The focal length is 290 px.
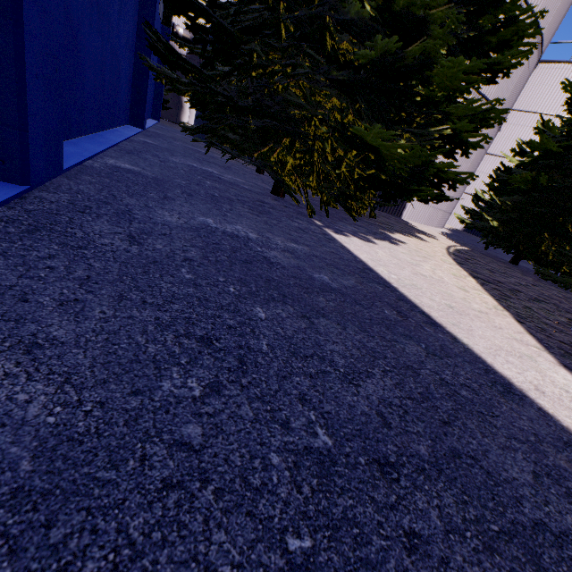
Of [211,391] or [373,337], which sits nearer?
[211,391]

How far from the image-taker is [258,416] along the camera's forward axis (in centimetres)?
131

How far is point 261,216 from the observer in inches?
188

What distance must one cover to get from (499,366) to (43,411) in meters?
3.25

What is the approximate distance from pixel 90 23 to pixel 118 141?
1.99 meters

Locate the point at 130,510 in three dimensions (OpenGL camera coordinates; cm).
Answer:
(-47, -68, -86)

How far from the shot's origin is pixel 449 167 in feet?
23.5

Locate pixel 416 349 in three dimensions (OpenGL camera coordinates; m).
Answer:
(1.09, -0.53, -2.39)

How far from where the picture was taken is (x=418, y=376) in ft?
6.66

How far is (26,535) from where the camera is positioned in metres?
0.75

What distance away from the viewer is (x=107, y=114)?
7.30m

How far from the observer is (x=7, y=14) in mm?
2072

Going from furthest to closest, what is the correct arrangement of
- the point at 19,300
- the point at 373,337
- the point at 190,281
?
1. the point at 373,337
2. the point at 190,281
3. the point at 19,300

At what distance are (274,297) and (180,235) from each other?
126cm

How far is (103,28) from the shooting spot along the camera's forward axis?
5.86 metres

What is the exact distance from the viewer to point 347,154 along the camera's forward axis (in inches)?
211

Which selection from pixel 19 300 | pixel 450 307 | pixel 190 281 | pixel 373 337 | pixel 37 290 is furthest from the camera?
pixel 450 307

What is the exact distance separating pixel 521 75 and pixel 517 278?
11.6 meters

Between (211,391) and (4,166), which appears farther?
(4,166)

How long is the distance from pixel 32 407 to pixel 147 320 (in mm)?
656

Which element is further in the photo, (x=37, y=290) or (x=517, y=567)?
(x=37, y=290)

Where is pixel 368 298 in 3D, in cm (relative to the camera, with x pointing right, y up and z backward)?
(88, -14, -305)

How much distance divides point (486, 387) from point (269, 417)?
1.87 metres
